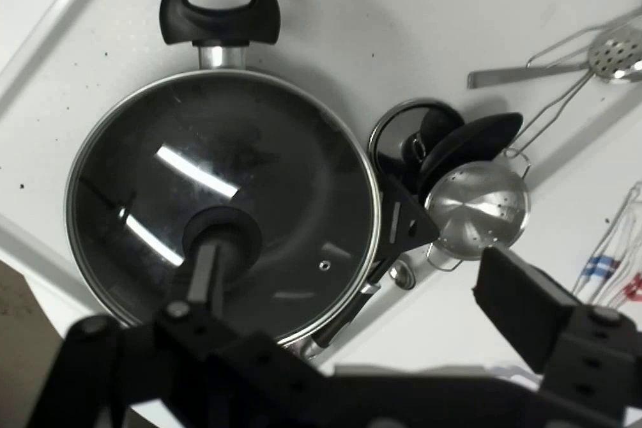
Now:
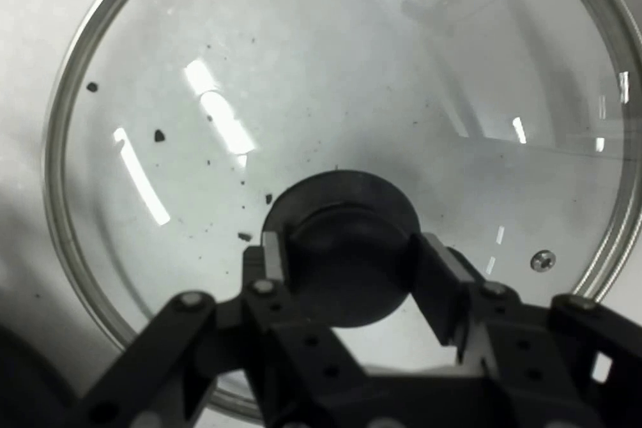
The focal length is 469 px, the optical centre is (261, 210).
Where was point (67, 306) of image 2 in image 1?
[288, 58]
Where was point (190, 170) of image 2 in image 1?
out of view
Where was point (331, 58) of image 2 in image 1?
out of view
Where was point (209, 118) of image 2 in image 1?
out of view
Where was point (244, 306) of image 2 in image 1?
on the gripper
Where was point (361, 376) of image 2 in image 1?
on the gripper
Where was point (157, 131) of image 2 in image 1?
out of view
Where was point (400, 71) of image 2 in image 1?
out of view
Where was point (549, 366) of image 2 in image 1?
on the gripper
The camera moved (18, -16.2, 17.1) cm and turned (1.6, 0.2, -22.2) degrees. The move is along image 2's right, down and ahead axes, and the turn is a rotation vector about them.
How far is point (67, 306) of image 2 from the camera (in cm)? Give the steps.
Match in image 1: (288, 58)
Lens distortion: small
With the camera's turn undone = (288, 58) rotated by (-1.6, -0.2, 22.2) degrees = (339, 93)
Parallax in x = 339 - 67 = 272 px
Pixels from centre = 339 - 261 = 78 px
Depth = (focal length * move right - pixels from centre * move ahead) / parallax = (469 * 18 - 78 * 17.1) / 272 = (8442 - 1333.8) / 272 = 7108.2 / 272 = 26.1 cm
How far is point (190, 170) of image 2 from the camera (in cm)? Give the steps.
Match in image 1: out of view, so can't triangulate
Estimated depth ~ 22.6 cm
